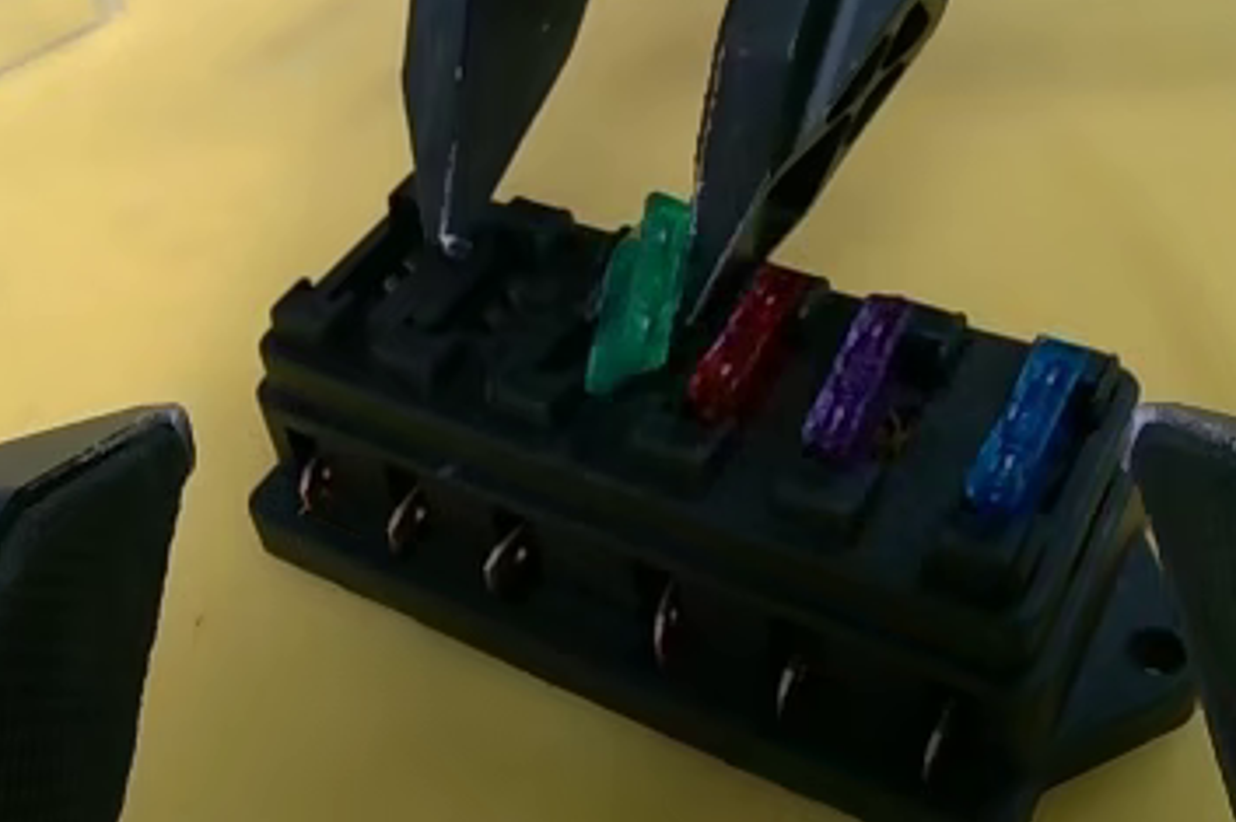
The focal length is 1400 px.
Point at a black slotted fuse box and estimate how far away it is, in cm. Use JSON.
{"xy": [915, 652], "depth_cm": 12.2}
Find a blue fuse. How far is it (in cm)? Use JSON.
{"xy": [1013, 459], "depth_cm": 12.3}
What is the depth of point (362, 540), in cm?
16.2
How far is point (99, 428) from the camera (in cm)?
9.5
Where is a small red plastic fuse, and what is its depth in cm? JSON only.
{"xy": [733, 365], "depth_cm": 14.0}
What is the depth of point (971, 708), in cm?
12.4
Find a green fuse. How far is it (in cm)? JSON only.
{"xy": [642, 285], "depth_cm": 14.7}
